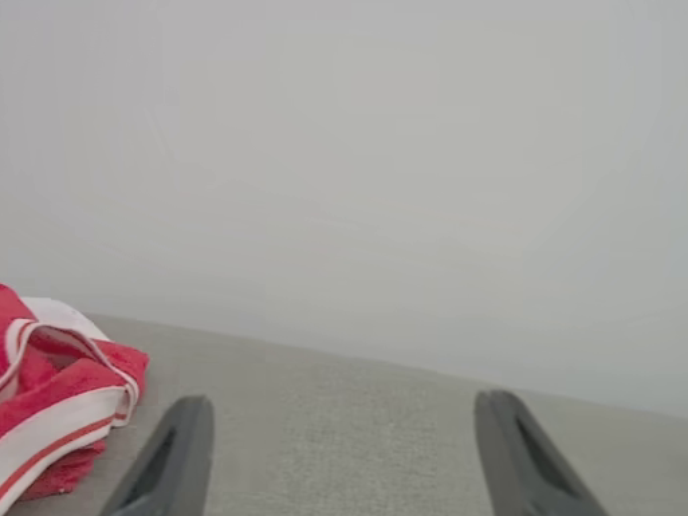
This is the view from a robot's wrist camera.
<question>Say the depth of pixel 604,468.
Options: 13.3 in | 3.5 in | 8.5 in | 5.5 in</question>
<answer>13.3 in</answer>
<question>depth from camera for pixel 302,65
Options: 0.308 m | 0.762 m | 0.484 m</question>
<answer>0.484 m</answer>
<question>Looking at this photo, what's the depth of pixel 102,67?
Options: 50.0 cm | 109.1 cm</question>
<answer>50.0 cm</answer>
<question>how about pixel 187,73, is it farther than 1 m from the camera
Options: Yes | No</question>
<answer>No</answer>
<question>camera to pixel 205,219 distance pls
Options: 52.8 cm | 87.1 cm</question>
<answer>52.8 cm</answer>
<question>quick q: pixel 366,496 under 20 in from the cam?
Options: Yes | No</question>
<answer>Yes</answer>
